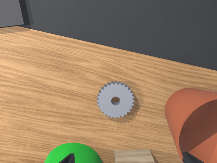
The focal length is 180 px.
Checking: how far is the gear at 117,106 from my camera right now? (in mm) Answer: 238 mm
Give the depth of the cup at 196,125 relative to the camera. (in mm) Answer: 256 mm
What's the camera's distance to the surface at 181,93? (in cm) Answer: 22.6 cm
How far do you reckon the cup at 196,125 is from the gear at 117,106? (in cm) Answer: 11.9 cm
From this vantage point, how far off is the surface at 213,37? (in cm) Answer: 23.3 cm
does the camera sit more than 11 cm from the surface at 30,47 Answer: Yes
